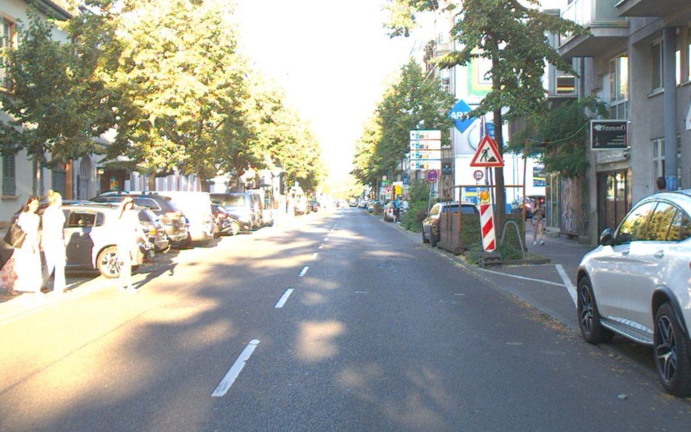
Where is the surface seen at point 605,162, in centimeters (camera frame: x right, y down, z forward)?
(798, -156, 2892)

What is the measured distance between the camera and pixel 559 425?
6671mm

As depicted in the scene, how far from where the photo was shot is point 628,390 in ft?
26.0

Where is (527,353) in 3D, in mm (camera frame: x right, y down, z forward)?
(1878, 1350, 9775)

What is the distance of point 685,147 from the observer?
2314cm

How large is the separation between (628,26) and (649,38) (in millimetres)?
1280

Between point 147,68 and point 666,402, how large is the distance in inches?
1127

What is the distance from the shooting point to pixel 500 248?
74.2 feet

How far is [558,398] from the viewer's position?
7.58 m

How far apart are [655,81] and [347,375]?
1983 centimetres

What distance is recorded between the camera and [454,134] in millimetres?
69009

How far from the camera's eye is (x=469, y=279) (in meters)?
18.8

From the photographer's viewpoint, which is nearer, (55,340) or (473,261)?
(55,340)

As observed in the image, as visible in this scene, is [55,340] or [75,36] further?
[75,36]

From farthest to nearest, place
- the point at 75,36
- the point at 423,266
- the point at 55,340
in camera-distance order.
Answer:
the point at 75,36
the point at 423,266
the point at 55,340

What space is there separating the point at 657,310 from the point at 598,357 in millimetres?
1426

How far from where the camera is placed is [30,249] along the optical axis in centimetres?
1617

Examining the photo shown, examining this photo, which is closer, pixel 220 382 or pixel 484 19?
pixel 220 382

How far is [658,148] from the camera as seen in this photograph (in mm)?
25183

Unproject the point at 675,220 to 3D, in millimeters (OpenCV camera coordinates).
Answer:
(2863, 33, 8161)

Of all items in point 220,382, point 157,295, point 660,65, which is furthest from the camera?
point 660,65

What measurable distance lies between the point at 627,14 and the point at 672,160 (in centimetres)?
357

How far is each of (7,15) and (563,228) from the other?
21076 mm
